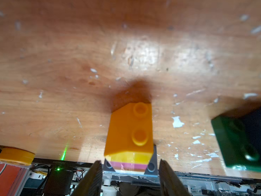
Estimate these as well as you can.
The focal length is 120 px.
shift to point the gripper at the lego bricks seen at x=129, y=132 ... right: 0.1 centimeters, then up: 4.1 centimeters
